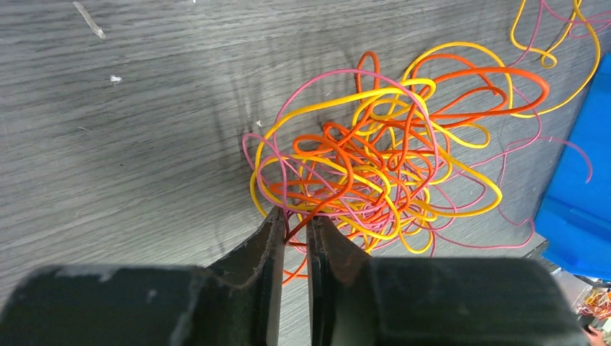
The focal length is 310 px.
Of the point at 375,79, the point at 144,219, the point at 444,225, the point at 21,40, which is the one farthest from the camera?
the point at 444,225

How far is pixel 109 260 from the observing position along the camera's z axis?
0.426ft

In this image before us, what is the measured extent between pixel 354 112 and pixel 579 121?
0.951 feet

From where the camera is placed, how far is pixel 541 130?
0.928 feet

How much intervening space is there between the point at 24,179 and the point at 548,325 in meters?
0.139

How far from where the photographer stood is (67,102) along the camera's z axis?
0.328 ft

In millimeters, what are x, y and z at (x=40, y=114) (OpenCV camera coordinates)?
(-84, -19, 98)

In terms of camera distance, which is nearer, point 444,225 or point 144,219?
point 144,219

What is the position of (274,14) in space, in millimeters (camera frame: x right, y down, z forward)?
(-12, -62, 121)

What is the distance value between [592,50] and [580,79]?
0.025 m

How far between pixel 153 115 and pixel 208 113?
0.020 m

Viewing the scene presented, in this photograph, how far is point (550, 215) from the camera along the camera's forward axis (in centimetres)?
35.4

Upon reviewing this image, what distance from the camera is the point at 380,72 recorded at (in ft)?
0.524

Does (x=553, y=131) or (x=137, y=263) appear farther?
(x=553, y=131)

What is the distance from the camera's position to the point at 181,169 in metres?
0.129

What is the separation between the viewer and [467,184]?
0.257 metres

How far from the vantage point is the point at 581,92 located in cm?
28.9
